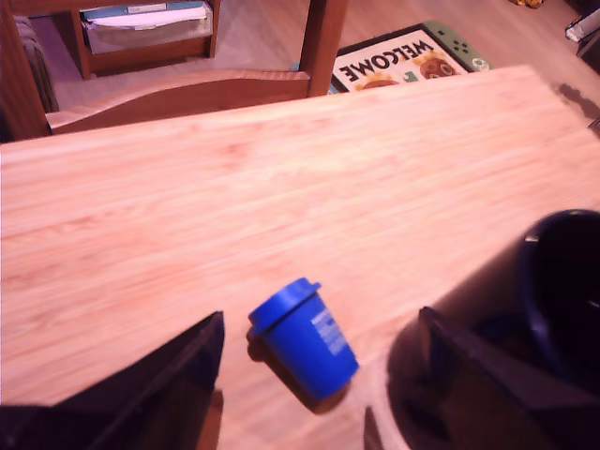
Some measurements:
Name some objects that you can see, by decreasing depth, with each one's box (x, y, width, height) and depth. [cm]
- welcome doormat: [331, 22, 161, 71]; 167.1 cm
- wooden shelf: [70, 0, 150, 80]; 114.9 cm
- wooden chair: [0, 0, 348, 140]; 35.0 cm
- blue cup with lid: [249, 278, 110, 124]; 16.6 cm

